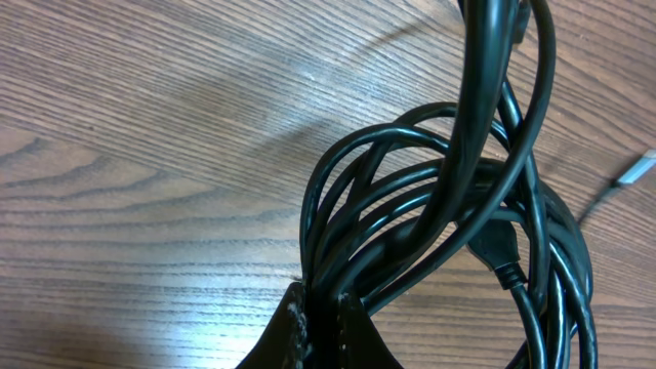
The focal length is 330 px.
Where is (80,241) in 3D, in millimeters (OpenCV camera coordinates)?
(-142, 32, 188)

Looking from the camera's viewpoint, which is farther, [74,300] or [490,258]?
[74,300]

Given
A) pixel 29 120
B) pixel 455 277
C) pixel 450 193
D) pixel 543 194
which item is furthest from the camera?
pixel 455 277

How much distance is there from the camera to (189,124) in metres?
0.191

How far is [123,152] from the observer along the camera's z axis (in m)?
0.186

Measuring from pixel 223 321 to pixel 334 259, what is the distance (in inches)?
6.07

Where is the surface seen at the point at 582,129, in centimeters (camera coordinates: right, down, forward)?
(19.2, -4.2, 24.9)

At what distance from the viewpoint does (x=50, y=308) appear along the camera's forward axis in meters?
0.190

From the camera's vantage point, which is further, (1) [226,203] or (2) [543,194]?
(1) [226,203]

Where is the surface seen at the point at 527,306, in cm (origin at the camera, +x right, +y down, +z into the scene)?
(6.3, 3.9, 10.6)

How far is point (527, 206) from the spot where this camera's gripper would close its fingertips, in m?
0.065

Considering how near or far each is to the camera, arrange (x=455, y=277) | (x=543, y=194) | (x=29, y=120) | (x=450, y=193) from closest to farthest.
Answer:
1. (x=450, y=193)
2. (x=543, y=194)
3. (x=29, y=120)
4. (x=455, y=277)

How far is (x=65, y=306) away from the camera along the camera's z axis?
191mm

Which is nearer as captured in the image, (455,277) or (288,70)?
(288,70)

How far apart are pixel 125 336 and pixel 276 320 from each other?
184mm

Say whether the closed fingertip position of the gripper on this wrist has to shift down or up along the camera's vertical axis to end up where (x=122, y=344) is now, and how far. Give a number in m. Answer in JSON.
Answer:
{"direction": "down", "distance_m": 0.064}

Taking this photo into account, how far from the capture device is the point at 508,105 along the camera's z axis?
3.69 inches

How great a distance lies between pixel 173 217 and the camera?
0.196m

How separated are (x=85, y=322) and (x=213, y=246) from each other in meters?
0.086

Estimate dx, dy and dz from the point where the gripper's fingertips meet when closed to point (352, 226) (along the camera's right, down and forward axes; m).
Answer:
(0.008, -0.022, 0.003)

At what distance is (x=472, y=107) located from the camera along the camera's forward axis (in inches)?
2.37

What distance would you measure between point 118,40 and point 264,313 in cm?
18.1

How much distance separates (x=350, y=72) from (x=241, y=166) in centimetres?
8.8

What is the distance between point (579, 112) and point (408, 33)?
14.8 centimetres

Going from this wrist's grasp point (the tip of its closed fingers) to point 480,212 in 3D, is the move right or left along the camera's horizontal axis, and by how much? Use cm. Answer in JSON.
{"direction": "right", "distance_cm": 4.2}

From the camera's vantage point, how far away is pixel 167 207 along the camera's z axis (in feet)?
0.639

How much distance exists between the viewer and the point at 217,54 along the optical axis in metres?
0.188
